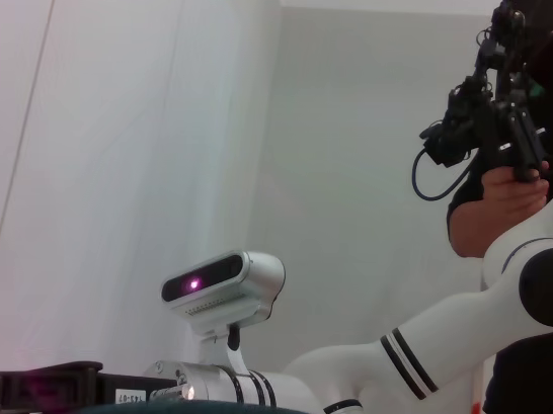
In this picture, how far from the camera is point (143, 318)?
1: 2.09 m
2: 1.04 m
2
the depth at point (301, 85)?
1: 6.12 m
2: 1.58 m
3: 3.90 m
4: 2.49 m
2
I need to know which of point (157, 255) and point (234, 18) is farther from the camera.
1: point (234, 18)
2: point (157, 255)
1
From point (157, 255), how far is point (301, 85)?
1: 0.30 m
2: 0.71 m
3: 0.46 m
2
Let me check the distance from point (143, 318) to point (306, 83).
1: 0.40 m
2: 0.80 m
3: 1.62 m
4: 0.20 m
2
